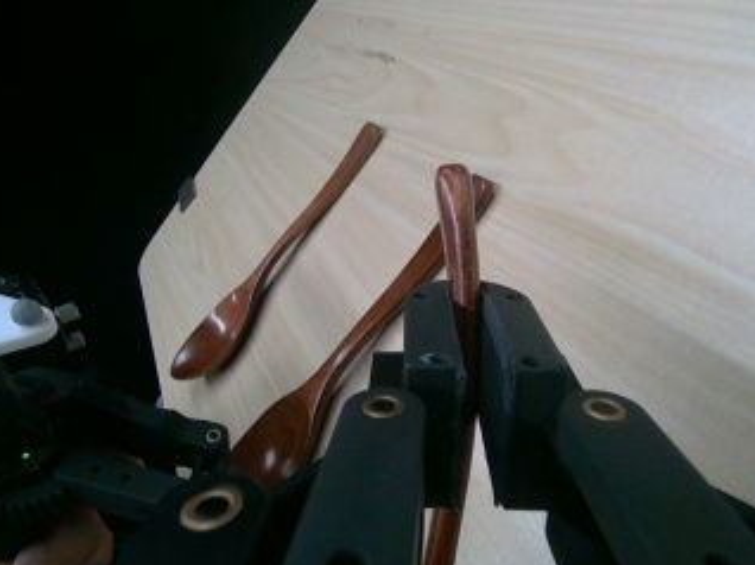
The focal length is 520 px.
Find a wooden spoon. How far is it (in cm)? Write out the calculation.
Pixel: (217, 338)
Opposite edges: (182, 378), (381, 139)
Size in the image = √((381 - 182)² + (378 - 139)²) = 311 px
Real size ≈ 17.5 cm
Distance from the camera = focal length · real size / size in the image = 520 · 17.5 / 311 = 29.3 cm
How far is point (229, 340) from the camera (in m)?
0.286
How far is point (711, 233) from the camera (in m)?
0.146
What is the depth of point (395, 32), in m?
0.336
